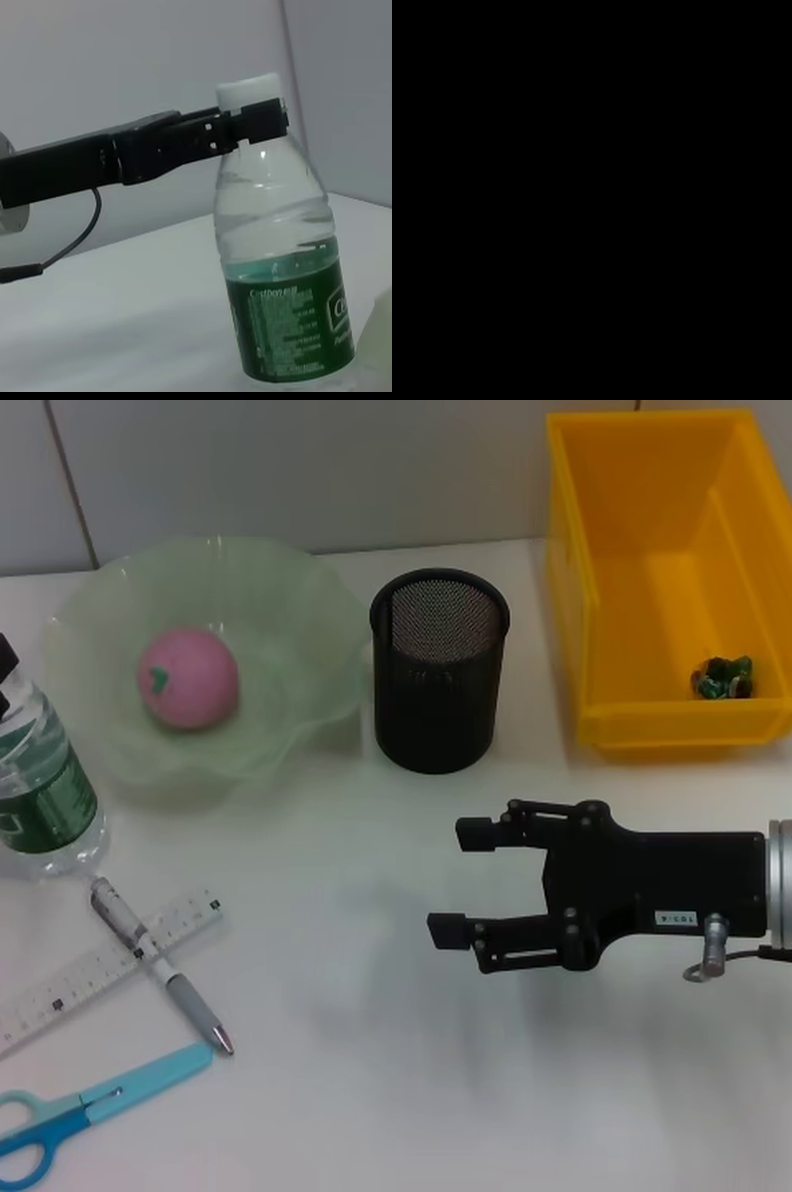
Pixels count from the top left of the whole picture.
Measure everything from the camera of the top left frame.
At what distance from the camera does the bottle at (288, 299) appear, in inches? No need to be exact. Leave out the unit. 16
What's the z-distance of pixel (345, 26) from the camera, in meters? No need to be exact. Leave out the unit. 0.75
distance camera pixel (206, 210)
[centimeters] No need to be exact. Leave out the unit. 87
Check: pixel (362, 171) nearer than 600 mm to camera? no
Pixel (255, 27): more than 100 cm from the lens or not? no
